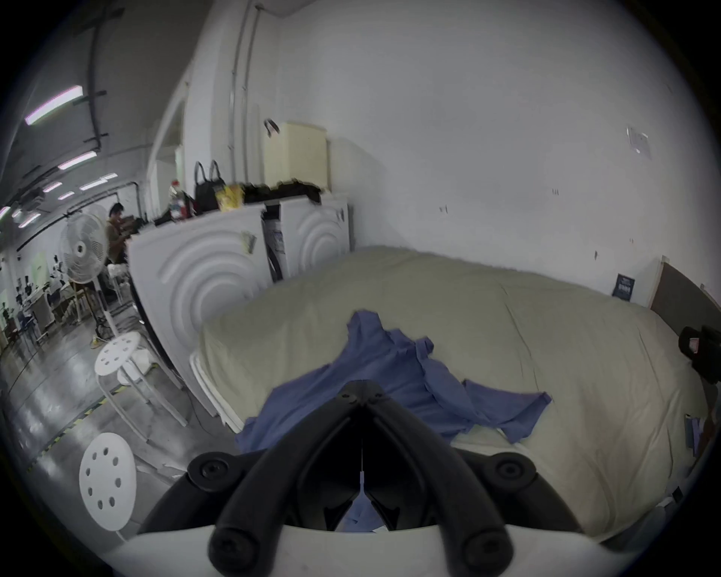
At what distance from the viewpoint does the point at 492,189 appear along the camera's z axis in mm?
937

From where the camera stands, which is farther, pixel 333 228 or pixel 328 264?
pixel 333 228

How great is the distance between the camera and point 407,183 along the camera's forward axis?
1.18m

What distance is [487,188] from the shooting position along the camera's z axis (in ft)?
3.12

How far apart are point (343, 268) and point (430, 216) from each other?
65.0 centimetres

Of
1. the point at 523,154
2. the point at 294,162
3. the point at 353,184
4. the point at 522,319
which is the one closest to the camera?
the point at 522,319

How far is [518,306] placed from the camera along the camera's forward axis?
60.8 cm

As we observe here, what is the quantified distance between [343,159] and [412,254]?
85.6 centimetres

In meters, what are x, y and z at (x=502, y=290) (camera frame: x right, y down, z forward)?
(0.557, 0.004, 0.724)

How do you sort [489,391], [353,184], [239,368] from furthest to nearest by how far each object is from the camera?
1. [353,184]
2. [239,368]
3. [489,391]

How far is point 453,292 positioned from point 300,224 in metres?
0.76

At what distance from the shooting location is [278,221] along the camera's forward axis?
0.89 meters

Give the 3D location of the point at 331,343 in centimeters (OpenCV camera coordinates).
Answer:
(-7.4, 13.2, 51.2)

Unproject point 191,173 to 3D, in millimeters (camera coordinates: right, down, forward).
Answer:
(-1377, -945, 1206)

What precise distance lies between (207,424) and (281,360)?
3.613 ft

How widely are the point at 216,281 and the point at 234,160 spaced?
1251mm

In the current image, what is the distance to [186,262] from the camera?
1.835ft

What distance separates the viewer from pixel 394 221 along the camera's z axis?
52.25 inches

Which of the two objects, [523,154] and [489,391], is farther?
[523,154]

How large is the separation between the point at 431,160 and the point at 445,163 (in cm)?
8.6

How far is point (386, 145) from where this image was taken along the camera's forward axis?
1141 millimetres

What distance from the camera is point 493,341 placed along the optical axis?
474 mm
